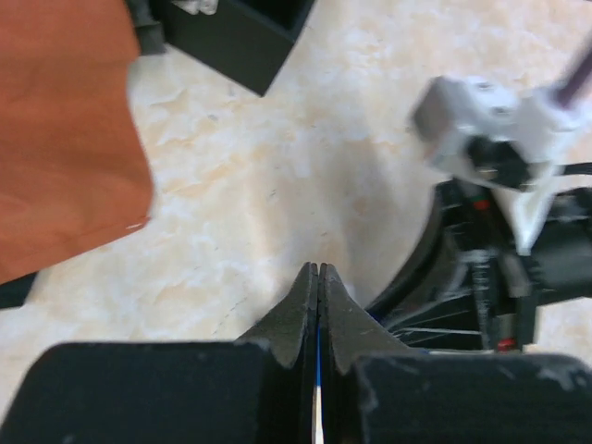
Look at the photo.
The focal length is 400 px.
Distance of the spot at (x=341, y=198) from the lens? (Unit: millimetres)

313 millimetres

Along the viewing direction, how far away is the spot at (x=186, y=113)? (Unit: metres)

0.283 metres

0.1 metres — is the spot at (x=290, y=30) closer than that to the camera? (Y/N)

N

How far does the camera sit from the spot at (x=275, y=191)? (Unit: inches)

11.7 inches

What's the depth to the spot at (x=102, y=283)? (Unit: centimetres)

25.2 centimetres

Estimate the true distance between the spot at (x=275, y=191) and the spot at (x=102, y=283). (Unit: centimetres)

12.8 centimetres

